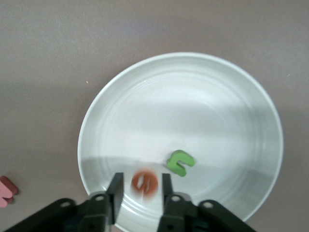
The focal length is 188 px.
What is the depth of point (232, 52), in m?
0.185
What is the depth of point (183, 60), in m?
0.165
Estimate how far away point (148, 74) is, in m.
0.172
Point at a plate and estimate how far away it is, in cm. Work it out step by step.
Pixel: (192, 102)
Edge pixels: (77, 152), (281, 128)
Size in the image = √((281 − 77)² + (152 − 128)²) = 205 px
True size ≈ 19.4 cm
Distance from the camera = focal length × true size ÷ size in the image = 188 × 19.4 ÷ 205 = 17.8 cm
